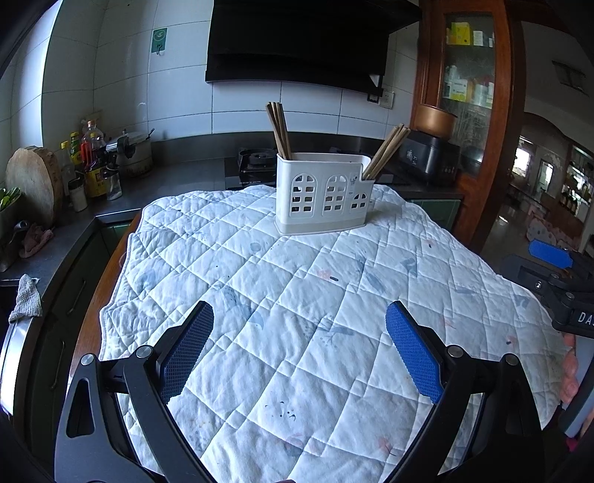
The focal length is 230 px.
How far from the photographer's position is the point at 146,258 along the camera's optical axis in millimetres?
341

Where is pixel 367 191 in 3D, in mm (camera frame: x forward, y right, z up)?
(443, 137, 99)

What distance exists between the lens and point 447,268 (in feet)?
1.245

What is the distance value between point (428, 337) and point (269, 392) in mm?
180

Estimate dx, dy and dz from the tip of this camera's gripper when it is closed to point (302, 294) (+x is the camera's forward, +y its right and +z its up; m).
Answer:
(0.178, 0.004, -0.039)

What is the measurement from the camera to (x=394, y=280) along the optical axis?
0.345 metres

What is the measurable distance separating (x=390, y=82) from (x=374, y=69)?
0.673ft

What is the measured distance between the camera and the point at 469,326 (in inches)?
10.24

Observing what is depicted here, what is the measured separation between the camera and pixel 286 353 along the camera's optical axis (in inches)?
9.08

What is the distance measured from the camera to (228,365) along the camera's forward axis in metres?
0.209

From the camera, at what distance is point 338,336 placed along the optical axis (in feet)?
0.829

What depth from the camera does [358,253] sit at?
399mm

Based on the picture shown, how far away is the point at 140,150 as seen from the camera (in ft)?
2.351

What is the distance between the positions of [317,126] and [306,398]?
46.75 inches

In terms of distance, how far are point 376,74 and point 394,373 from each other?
128.2cm

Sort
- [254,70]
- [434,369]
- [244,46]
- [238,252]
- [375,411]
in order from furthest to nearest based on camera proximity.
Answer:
[254,70], [244,46], [238,252], [375,411], [434,369]

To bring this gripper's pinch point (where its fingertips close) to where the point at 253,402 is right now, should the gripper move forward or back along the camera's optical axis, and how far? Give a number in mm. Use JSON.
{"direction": "forward", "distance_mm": 47}

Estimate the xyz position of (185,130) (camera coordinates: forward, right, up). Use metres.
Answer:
(0.905, -0.542, 0.521)

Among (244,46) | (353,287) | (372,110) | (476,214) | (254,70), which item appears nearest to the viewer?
(353,287)

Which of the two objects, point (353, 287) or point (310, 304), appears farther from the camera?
point (353, 287)

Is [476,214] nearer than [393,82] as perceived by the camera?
Yes

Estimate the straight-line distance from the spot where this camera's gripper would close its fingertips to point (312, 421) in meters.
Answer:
0.139

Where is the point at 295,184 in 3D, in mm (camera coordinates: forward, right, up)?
(382, -7, 95)

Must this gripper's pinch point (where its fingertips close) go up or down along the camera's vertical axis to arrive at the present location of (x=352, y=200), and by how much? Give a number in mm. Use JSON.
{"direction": "up", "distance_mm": 114}

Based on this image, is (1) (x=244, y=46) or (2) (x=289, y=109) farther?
(2) (x=289, y=109)

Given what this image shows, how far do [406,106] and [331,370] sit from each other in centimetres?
149.8

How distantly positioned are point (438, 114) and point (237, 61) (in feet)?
3.093
